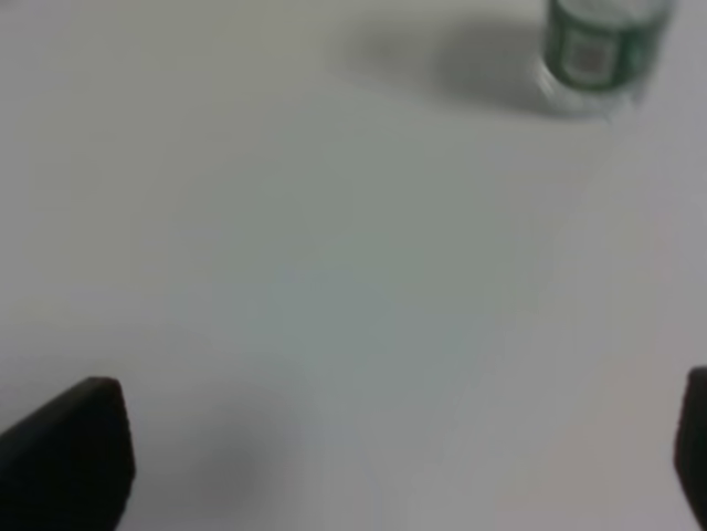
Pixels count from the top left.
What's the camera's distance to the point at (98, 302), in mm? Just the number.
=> 383
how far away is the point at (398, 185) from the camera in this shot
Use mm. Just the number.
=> 376
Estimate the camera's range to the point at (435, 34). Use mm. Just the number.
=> 419
